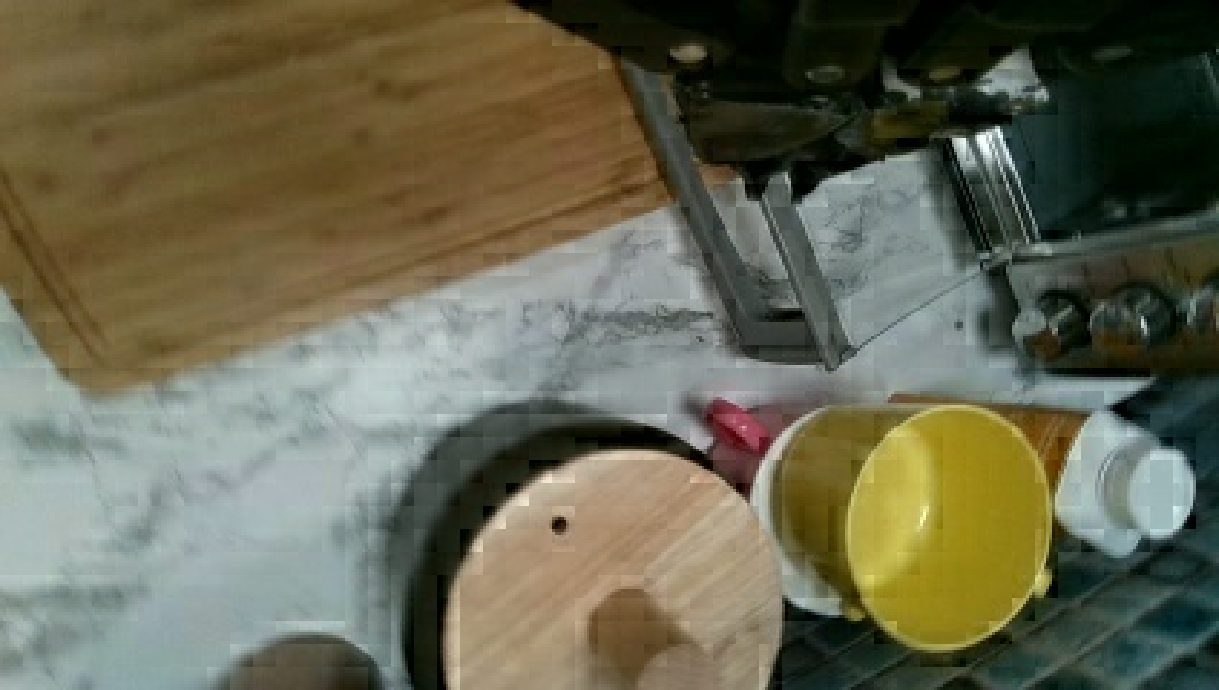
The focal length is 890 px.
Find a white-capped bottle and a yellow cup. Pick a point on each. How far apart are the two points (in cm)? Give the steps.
White-capped bottle: pixel (1137, 481), depth: about 39.4 cm
Yellow cup: pixel (921, 524), depth: about 47.0 cm
Gap across the image: about 7.8 cm
Depth gap = 47.0 - 39.4 = 7.6 cm
Distance = sqrt(gap across the image^2 + depth gap^2) = sqrt(7.8^2 + 7.6^2) = 10.9 cm
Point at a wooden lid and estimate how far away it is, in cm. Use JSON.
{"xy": [619, 573], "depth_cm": 35.7}
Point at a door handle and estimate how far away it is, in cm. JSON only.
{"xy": [734, 260], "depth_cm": 50.5}
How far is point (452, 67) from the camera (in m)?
0.48
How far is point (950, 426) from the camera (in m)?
0.42
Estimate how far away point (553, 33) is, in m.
0.49
